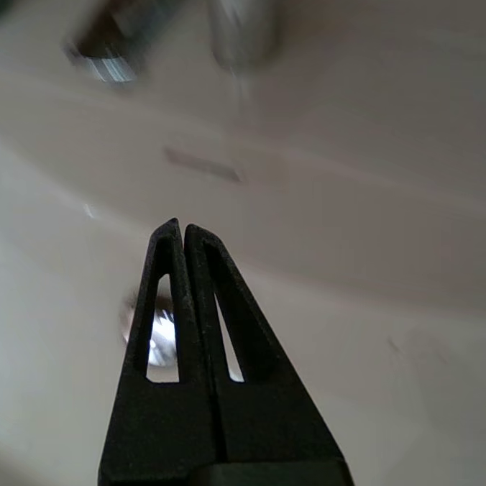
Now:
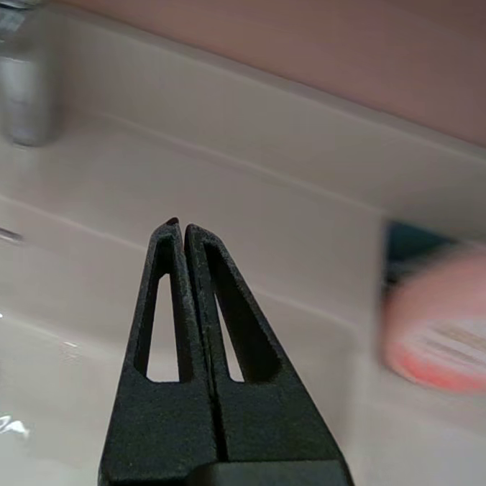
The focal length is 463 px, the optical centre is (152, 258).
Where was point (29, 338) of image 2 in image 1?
hidden
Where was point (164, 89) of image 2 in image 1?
out of view
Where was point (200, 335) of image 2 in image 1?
on the gripper
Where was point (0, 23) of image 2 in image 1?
out of view
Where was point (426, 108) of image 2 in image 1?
out of view
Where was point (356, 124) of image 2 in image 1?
out of view
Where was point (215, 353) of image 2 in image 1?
on the gripper
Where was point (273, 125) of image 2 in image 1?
out of view
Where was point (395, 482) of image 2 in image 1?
out of view
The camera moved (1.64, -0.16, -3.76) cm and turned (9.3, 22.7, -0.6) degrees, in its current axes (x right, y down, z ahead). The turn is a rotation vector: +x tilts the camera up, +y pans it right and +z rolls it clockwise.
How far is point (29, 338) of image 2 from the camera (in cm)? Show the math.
In image 1: hidden, so can't triangulate
Depth by eye ~ 38.5 cm
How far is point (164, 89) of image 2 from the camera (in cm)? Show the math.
In image 1: out of view, so can't triangulate
Depth by eye ~ 35.2 cm
